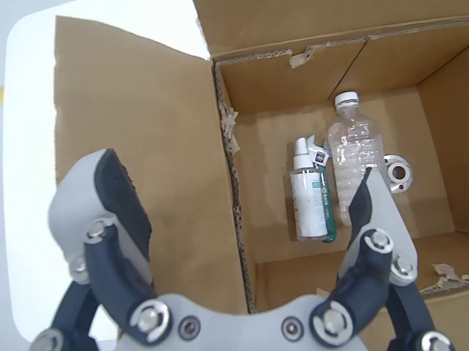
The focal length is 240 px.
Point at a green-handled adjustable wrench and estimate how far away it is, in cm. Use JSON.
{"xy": [328, 212], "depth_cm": 31.8}
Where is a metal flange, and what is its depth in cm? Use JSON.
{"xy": [398, 175], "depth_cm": 33.4}
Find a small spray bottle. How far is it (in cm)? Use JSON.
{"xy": [306, 202], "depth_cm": 31.3}
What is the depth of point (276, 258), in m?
0.335
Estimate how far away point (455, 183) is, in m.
0.313
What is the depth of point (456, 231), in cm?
32.0
